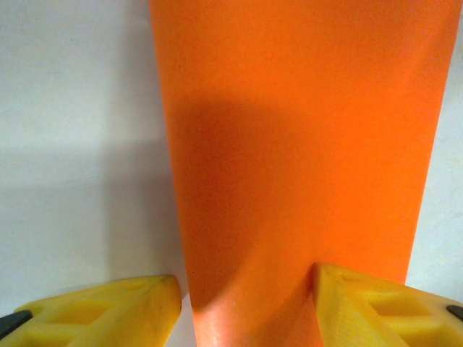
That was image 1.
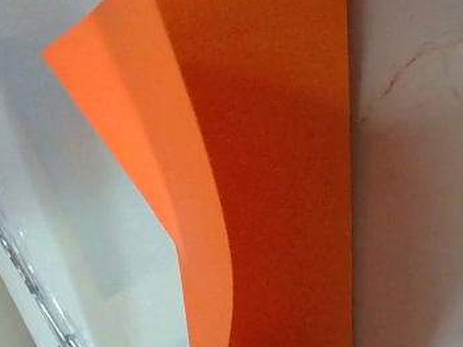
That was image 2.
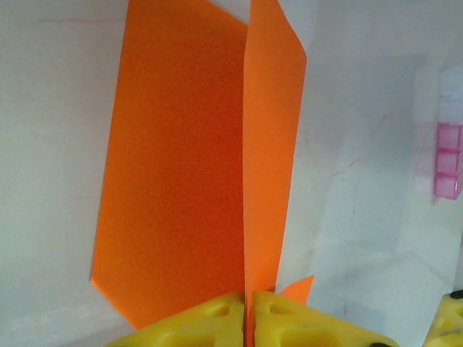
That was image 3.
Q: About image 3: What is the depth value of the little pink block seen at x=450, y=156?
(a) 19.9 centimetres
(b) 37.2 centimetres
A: (b) 37.2 centimetres
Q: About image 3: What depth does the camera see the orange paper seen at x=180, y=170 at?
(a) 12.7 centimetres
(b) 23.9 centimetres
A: (a) 12.7 centimetres
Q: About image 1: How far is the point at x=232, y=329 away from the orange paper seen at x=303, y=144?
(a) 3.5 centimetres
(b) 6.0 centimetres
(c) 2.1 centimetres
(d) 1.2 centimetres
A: (b) 6.0 centimetres
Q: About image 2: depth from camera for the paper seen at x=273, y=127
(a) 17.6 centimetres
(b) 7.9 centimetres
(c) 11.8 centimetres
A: (c) 11.8 centimetres
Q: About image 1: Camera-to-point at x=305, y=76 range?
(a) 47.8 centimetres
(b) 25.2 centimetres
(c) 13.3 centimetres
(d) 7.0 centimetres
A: (d) 7.0 centimetres
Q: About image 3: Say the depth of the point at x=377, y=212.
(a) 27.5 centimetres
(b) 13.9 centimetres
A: (a) 27.5 centimetres
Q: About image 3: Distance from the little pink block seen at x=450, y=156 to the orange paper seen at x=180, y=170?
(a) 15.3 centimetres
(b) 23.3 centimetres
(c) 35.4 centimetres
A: (c) 35.4 centimetres
